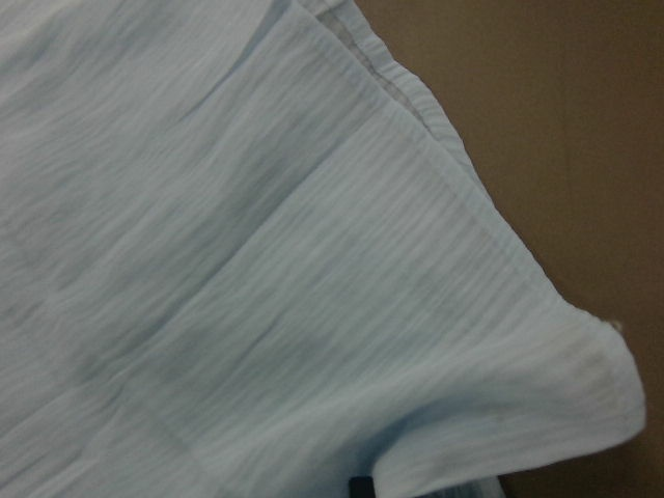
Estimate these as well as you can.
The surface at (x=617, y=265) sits 16.5 cm from the camera.
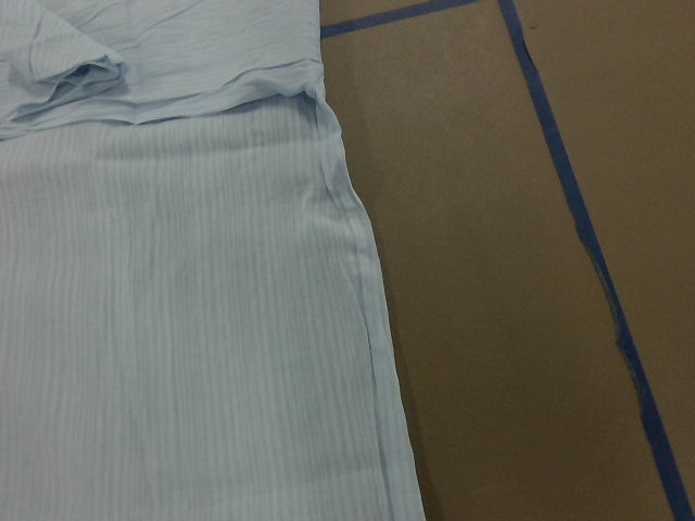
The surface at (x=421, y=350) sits 28.8 cm from the camera.
